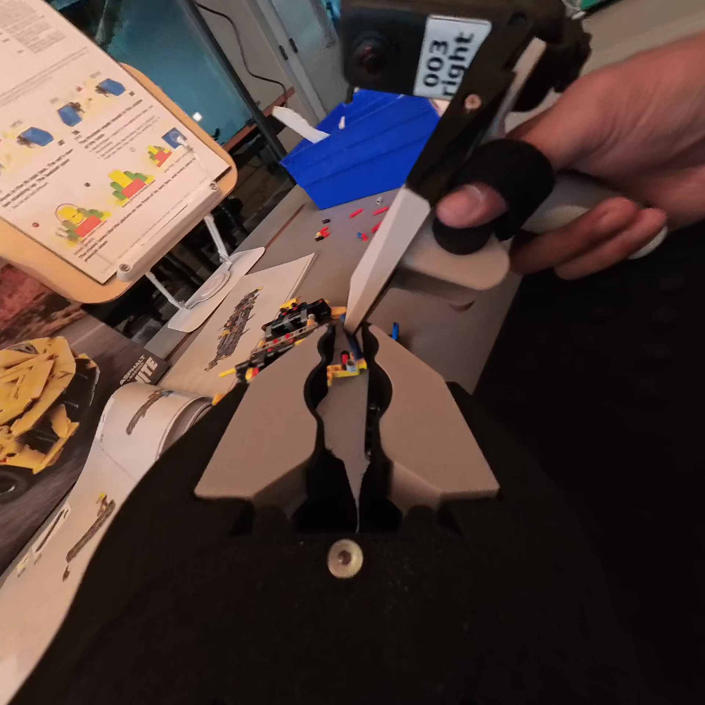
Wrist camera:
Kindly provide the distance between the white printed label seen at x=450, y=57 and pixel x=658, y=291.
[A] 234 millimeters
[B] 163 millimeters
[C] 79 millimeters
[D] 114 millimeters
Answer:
[B]
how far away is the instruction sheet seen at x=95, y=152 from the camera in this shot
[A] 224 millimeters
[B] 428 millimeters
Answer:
[B]
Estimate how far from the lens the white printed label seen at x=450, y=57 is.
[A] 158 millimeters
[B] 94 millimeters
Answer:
[A]
